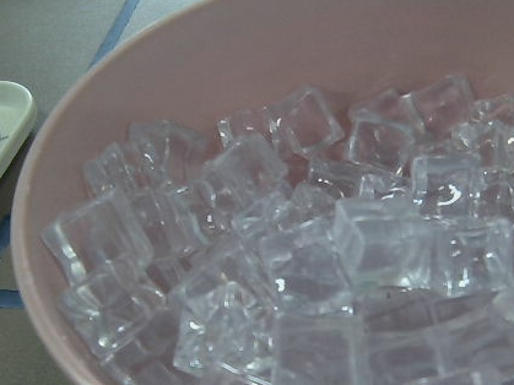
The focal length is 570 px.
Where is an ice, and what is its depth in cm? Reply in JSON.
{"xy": [320, 370], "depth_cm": 14.3}
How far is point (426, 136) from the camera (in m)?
0.230
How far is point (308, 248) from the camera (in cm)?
16.6
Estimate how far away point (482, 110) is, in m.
0.225
